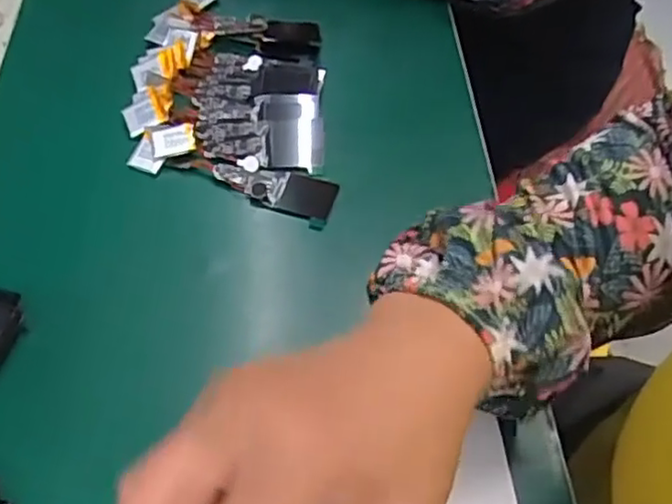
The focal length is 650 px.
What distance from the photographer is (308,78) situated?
1.319 ft

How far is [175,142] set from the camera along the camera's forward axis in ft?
1.213

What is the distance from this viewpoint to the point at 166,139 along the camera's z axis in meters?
0.371

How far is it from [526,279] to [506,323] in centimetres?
1.9

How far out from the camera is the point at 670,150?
307 millimetres

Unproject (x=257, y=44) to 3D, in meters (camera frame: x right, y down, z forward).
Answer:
(-0.054, -0.135, 0.435)

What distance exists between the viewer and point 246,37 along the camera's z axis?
1.424 ft

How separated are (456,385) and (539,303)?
0.048 meters

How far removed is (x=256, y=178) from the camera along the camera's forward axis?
36.7cm

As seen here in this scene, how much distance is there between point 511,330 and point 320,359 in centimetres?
7.0

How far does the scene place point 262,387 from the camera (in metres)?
0.212

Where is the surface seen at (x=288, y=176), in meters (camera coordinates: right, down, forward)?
(-0.028, -0.042, 0.372)

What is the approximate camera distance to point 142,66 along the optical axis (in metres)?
0.405

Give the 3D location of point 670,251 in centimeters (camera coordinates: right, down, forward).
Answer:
(13.8, 0.1, 29.4)

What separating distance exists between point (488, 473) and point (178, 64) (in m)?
0.299

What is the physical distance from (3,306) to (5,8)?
0.836ft

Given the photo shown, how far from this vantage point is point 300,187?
14.55 inches

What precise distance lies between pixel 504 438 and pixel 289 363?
0.114 metres
